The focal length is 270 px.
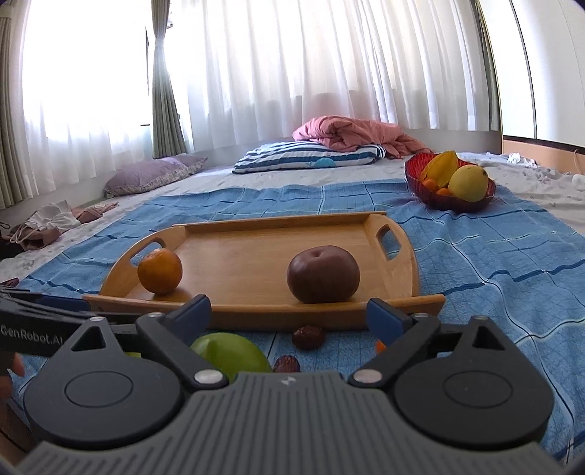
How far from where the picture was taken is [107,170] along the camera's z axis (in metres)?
1.278

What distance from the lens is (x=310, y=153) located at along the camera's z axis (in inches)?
47.44

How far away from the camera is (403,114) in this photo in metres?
1.525

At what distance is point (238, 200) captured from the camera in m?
0.693

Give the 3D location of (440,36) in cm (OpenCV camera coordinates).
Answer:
(100.6, -131.5, 125.4)

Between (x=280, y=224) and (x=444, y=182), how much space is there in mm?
356

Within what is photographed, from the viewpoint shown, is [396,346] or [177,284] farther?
[177,284]

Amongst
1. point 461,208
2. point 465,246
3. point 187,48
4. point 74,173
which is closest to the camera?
point 465,246

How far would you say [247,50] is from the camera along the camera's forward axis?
1.527 meters

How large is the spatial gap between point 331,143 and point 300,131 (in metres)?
0.259

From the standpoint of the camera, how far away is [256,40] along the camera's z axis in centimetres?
149.4

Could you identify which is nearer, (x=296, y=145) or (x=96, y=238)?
(x=96, y=238)

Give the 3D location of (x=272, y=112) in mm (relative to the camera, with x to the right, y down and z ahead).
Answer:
(-114, -801, 1687)

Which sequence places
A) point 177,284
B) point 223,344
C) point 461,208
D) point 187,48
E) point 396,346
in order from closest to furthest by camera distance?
point 396,346
point 223,344
point 177,284
point 461,208
point 187,48

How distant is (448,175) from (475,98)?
4.850ft

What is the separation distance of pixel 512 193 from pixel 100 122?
1848 millimetres

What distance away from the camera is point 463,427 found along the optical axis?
34 millimetres

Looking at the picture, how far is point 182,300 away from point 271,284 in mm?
101

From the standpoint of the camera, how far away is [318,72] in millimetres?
1539

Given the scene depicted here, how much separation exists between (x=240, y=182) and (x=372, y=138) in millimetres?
635

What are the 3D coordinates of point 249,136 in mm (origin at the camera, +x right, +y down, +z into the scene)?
(-272, -651, 1756)

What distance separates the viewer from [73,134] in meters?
0.999

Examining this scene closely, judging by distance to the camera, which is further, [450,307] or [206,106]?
[206,106]
